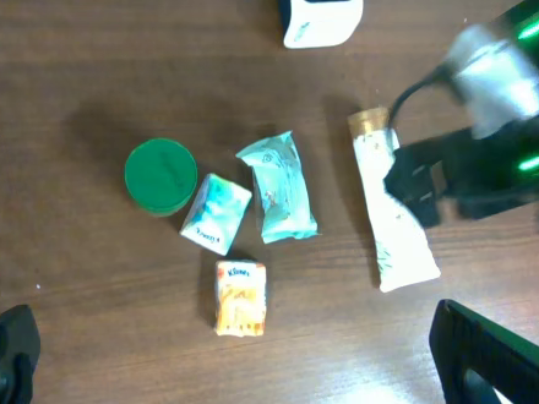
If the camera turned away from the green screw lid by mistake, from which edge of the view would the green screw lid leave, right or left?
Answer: left
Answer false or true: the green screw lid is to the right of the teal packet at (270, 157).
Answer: false
